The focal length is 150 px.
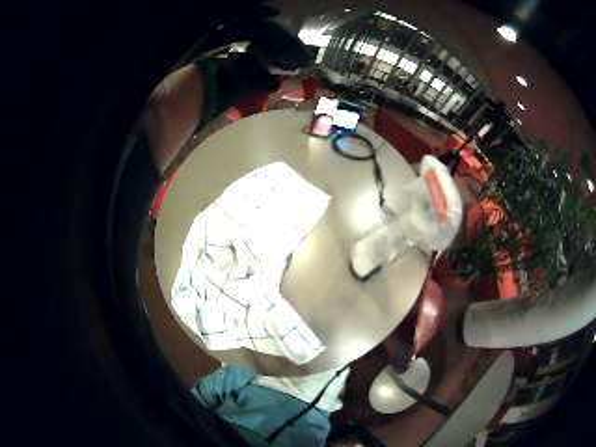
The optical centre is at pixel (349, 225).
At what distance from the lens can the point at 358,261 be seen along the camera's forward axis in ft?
0.899
